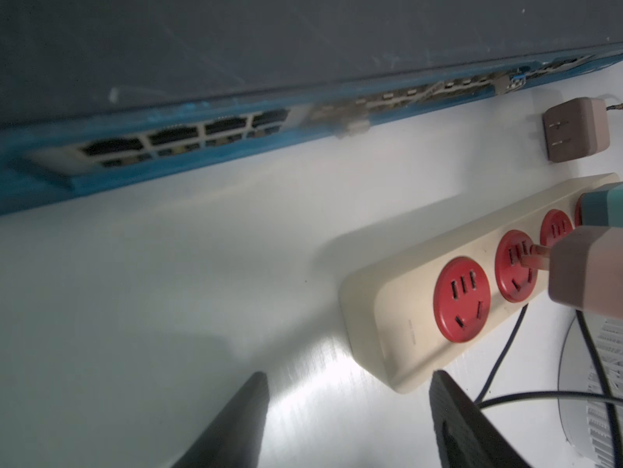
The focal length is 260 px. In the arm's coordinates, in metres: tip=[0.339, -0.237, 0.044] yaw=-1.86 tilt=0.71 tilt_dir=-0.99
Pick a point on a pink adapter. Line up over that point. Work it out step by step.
Pink adapter: pixel (606, 271)
Where the gripper would land: (319, 354)
Offset right in the image ≈ 0.086 m
Offset up in the image ≈ 0.037 m
Image right, in the arm's axes = (cos(yaw), sin(yaw)) = (cos(-1.86), sin(-1.86)) = (-0.285, -0.958)
Image up, in the arm's axes = (-sin(yaw), cos(yaw)) = (0.958, -0.285)
Move = offset right × image right + offset up × image up = 0.086 × (-0.285, -0.958) + 0.037 × (0.958, -0.285) = (0.011, -0.093) m
New position = tip + move = (0.339, -0.237) + (0.011, -0.093) = (0.350, -0.330) m
Length of the move = √(0.011² + (-0.093)²) = 0.094 m
Lined up before the move (within 0.02 m)? 0.094 ≥ 0.02, so no
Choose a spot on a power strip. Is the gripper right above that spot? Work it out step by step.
Power strip: pixel (400, 319)
Where the gripper would land: (319, 354)
Offset right in the image ≈ 0.023 m
Offset up in the image ≈ 0.018 m
Image right, in the arm's axes = (cos(yaw), sin(yaw)) = (cos(-1.86), sin(-1.86)) = (-0.285, -0.958)
Image up, in the arm's axes = (-sin(yaw), cos(yaw)) = (0.958, -0.285)
Move = offset right × image right + offset up × image up = 0.023 × (-0.285, -0.958) + 0.018 × (0.958, -0.285) = (0.011, -0.027) m
New position = tip + move = (0.339, -0.237) + (0.011, -0.027) = (0.350, -0.264) m
Length of the move = √(0.011² + (-0.027)²) = 0.029 m
Lined up (within 0.02 m)? 0.029 ≥ 0.02, so no
